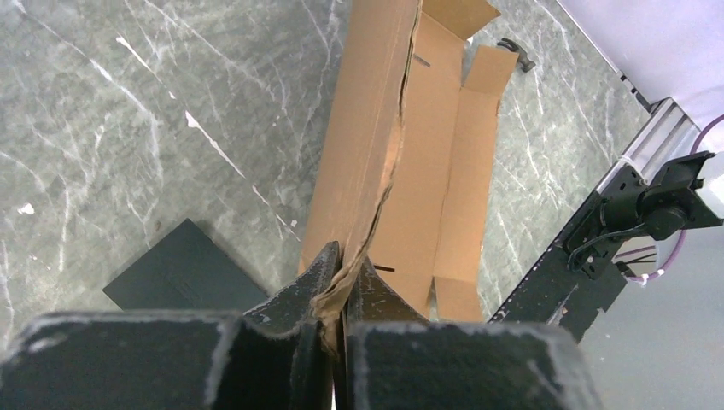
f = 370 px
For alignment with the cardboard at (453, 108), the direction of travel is right.
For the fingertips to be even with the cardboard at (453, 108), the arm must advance 32.1 centimetres.
